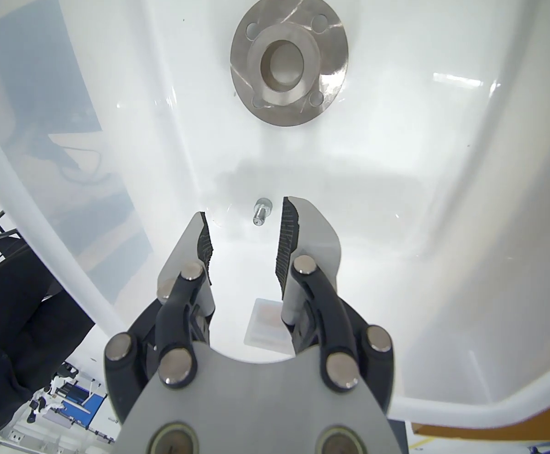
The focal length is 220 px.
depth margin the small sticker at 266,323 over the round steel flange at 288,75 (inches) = 1.6
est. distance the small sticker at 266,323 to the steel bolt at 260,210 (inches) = 3.0
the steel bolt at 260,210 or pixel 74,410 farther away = pixel 74,410
